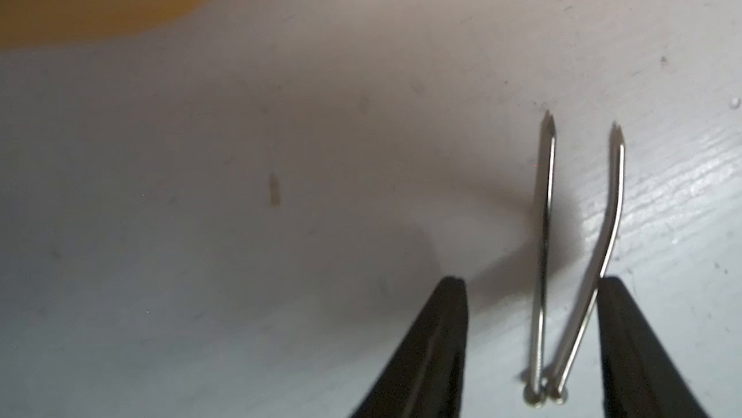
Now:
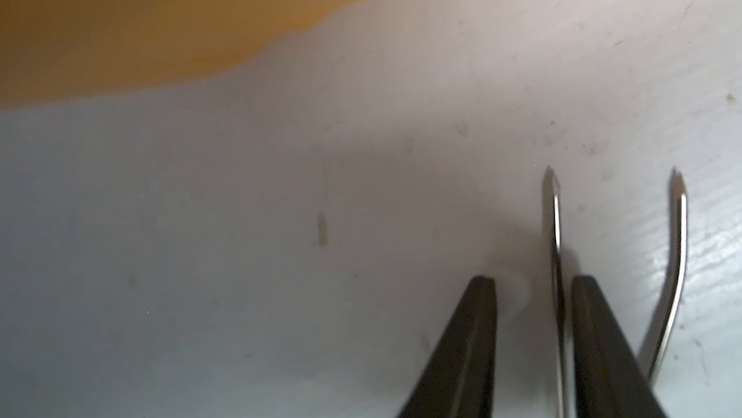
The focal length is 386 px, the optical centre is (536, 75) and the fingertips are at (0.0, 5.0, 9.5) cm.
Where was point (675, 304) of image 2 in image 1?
[612, 240]
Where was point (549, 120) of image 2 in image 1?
[503, 80]
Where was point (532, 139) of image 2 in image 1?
[487, 97]
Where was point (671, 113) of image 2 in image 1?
[613, 74]
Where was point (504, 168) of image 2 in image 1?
[459, 126]
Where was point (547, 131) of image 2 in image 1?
[501, 90]
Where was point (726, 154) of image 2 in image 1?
[659, 109]
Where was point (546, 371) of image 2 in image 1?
[524, 286]
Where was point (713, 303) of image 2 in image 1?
[643, 237]
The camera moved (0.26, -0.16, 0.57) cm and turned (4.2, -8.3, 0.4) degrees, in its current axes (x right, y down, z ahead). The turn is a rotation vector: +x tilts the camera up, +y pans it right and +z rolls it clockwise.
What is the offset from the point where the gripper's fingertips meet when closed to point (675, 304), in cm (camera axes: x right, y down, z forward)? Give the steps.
Same point in image 1: (612, 240)
Lens distortion: small
Corrected for the turn = (612, 240) rotated by (-4.2, 8.3, -0.4) degrees = (678, 282)
Parallax in y = 282 - 304 = -22 px
Pixels from centre = 282 - 75 = 207 px
Depth = (focal length · move down - pixels from centre · move ahead) / parallax = (386 · (-0.16) - 207 · 0.57) / (-22) = (-61.76 - 117.99) / (-22) = -179.75 / (-22) = 8.2 cm
Right of the camera ≈ 3.0 cm
Down from the camera ≈ 4.5 cm
Offset = (right, down, depth) - fingertips = (3.0, 4.5, 8.2) - (0.0, 5.0, 9.5) = (3.0, -0.5, -1.3) cm
Between the fingers? maybe
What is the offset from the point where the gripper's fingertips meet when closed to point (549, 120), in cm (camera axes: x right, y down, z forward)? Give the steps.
Same point in image 1: (503, 80)
Lens distortion: small, but non-square pixels can throw off triangulation
Estimated depth ≈ 8.7 cm
Right of the camera = (x - centre x) · depth / focal length = (549 - 536) · 8.7 / 386 = 0.3 cm
Down from the camera = (y - centre y) · depth / focal length = (120 - 75) · 8.7 / 386 = 1.0 cm
Offset = (right, down, depth) - fingertips = (0.3, 1.0, 8.7) - (0.0, 5.0, 9.5) = (0.3, -4.0, -0.8) cm
Between the fingers? no
